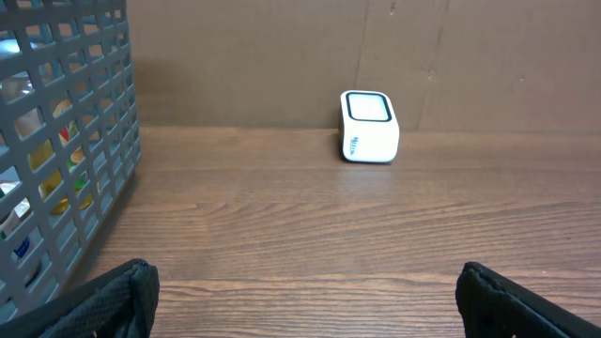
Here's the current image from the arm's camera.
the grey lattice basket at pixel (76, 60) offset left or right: left by 18.2 centimetres
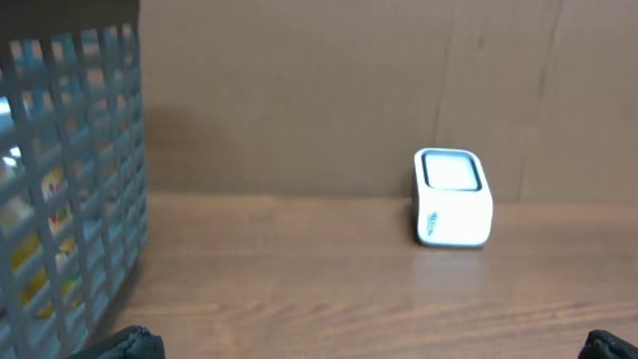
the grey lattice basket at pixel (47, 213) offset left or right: left by 17.2 centimetres
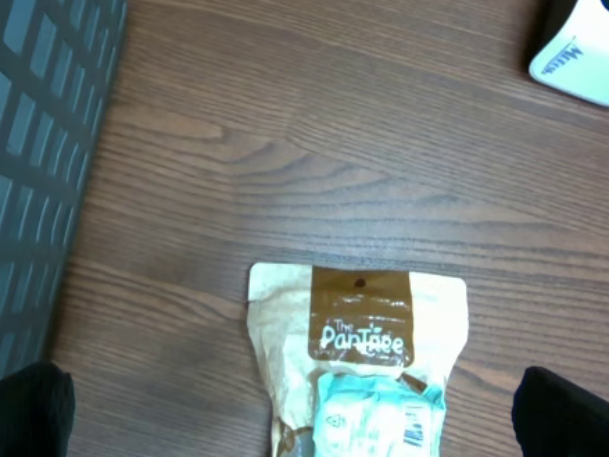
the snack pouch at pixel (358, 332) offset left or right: right by 4.9 centimetres
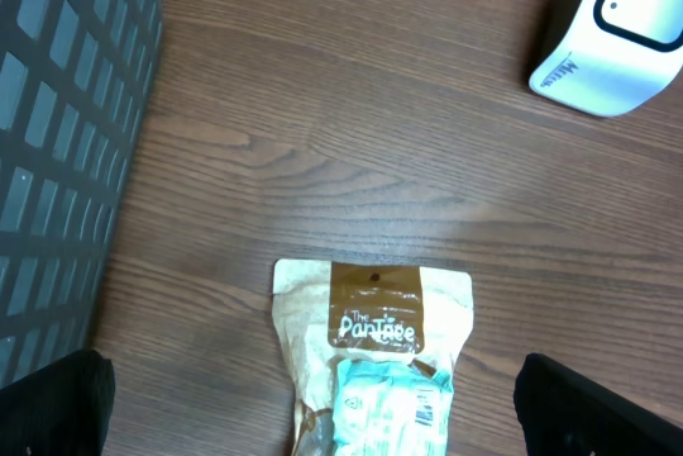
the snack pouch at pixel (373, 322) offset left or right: right by 4.9 centimetres
